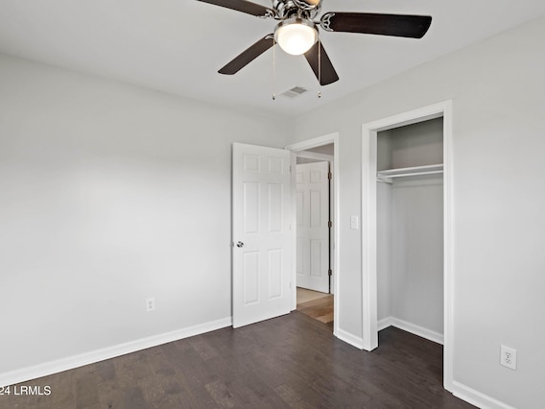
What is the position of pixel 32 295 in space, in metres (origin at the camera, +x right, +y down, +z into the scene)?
(-1.89, 0.71, 2.43)

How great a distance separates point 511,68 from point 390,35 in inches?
42.2

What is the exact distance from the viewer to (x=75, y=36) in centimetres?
209

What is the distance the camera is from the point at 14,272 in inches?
93.4

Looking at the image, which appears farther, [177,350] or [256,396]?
[177,350]

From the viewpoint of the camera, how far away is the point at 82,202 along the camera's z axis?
104 inches

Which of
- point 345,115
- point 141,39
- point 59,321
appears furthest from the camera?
point 345,115

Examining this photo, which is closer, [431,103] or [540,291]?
[540,291]

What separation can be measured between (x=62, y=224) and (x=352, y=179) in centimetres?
260

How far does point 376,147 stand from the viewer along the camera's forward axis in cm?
293

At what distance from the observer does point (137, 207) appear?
9.48ft

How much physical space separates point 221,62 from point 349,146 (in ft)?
4.70

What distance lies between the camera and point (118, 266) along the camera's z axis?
279 cm

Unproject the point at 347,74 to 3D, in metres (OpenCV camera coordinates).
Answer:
(0.66, -1.13, 2.57)

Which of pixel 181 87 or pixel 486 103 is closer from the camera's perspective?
pixel 486 103

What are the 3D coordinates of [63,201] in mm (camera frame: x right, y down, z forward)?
(-1728, -28, 2550)

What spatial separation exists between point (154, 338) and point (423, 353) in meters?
2.55

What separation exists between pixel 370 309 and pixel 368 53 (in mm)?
2224

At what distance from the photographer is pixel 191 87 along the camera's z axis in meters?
2.92

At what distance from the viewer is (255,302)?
11.5 ft

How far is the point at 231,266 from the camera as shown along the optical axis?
3.45 metres

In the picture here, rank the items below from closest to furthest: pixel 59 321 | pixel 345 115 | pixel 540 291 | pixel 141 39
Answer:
pixel 540 291 → pixel 141 39 → pixel 59 321 → pixel 345 115

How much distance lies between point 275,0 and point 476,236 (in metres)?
1.94
